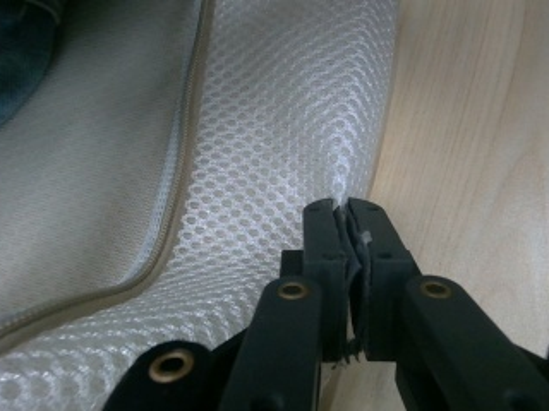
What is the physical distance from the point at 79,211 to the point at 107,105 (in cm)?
3.9

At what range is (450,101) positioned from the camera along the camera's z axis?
12.5 cm

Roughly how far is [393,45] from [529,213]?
7.1cm

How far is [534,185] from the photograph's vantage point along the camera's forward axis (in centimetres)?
11.3

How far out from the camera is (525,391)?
4.5 cm

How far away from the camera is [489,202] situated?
0.371 ft

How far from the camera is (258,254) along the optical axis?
0.100m

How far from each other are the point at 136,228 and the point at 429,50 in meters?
0.118

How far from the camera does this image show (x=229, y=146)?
0.380 ft

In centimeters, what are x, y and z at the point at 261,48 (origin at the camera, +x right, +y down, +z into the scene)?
(-0.4, -5.3, 12.7)

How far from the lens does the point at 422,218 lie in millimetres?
115

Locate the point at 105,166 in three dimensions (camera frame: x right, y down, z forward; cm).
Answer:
(-5.2, -1.2, 12.2)

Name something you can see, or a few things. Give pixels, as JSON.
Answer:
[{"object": "white mesh bag", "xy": [265, 172]}]

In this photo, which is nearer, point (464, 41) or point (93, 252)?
point (93, 252)

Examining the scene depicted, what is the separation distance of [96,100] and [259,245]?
0.079 metres

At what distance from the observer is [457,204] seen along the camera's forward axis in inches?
4.50

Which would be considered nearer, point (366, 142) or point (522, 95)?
point (366, 142)
